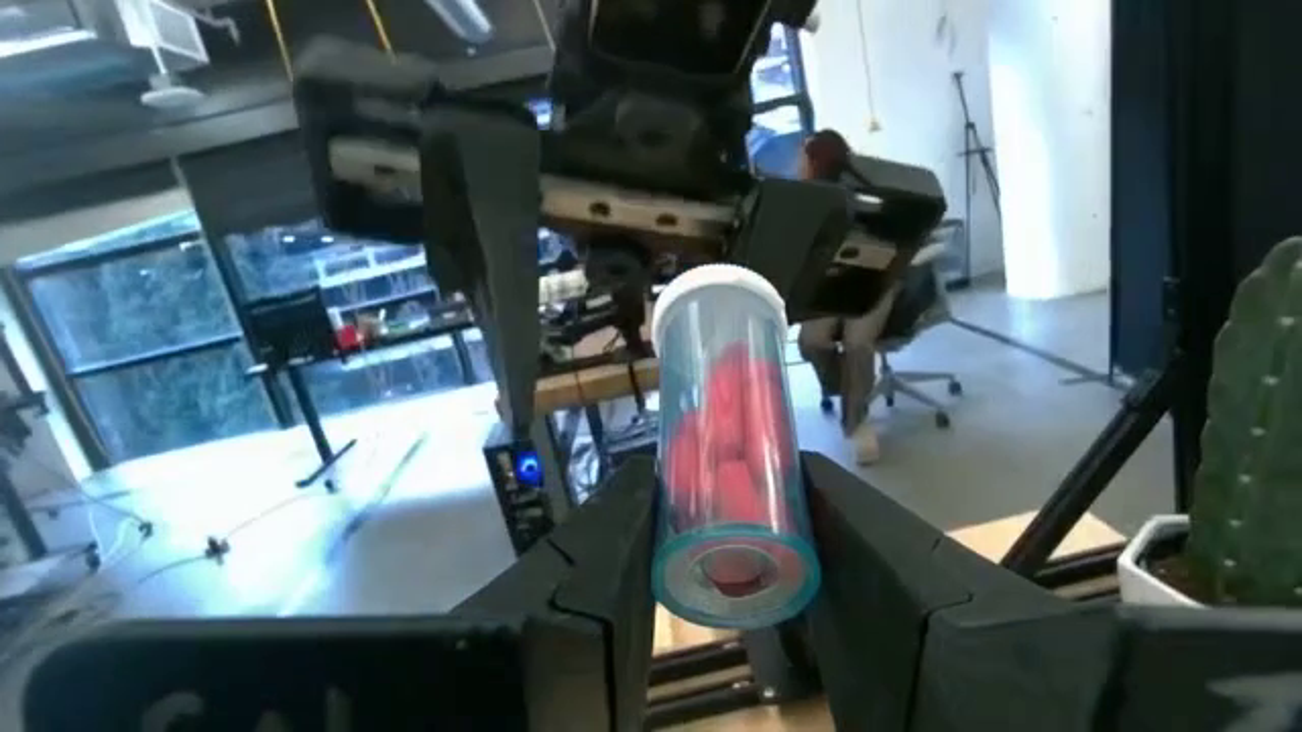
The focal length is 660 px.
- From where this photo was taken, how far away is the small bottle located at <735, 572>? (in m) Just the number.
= 0.087
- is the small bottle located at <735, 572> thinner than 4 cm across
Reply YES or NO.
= YES.
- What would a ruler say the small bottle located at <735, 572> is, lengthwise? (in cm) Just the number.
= 6.0
